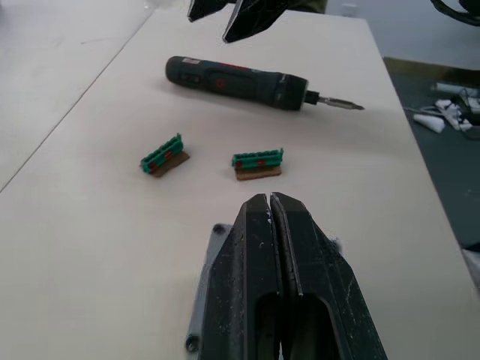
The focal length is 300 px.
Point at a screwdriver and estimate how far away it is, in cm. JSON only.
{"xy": [279, 90], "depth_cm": 30.1}
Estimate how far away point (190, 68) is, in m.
0.317
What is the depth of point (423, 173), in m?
0.270
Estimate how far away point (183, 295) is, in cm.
18.2
